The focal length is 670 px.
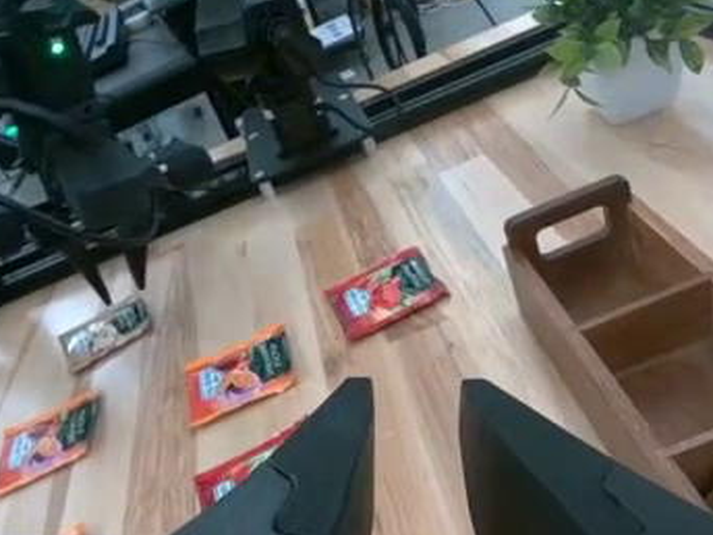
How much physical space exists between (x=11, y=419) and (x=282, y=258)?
0.241 m

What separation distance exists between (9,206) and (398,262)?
0.881 feet

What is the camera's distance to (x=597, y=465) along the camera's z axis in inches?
2.91

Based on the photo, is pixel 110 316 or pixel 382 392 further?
pixel 110 316

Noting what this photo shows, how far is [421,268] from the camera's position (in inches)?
18.37

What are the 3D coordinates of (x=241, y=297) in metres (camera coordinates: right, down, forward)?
(-0.090, 0.024, 0.528)

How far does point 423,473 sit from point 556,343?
9.3cm

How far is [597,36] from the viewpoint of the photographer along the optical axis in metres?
0.464

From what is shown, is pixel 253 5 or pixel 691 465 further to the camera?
pixel 253 5

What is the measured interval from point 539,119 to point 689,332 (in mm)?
310

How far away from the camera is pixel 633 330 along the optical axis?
0.313m

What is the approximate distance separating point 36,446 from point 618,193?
41.1cm

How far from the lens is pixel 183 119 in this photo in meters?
1.027

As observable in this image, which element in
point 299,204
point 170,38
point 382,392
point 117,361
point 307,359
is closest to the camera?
point 382,392

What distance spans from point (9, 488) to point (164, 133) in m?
0.675

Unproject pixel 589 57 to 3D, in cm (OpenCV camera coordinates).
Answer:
(16.0, -14.5, 46.8)

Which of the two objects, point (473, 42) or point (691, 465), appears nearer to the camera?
point (691, 465)

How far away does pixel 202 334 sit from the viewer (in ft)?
1.661

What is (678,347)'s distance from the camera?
1.064 feet

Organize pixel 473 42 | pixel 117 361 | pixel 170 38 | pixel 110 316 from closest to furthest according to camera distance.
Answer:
1. pixel 117 361
2. pixel 110 316
3. pixel 473 42
4. pixel 170 38

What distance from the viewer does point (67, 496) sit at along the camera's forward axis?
41.4 centimetres

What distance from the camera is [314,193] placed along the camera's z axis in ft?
2.059

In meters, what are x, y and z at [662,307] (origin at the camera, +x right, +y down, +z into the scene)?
(0.140, 0.019, 0.308)
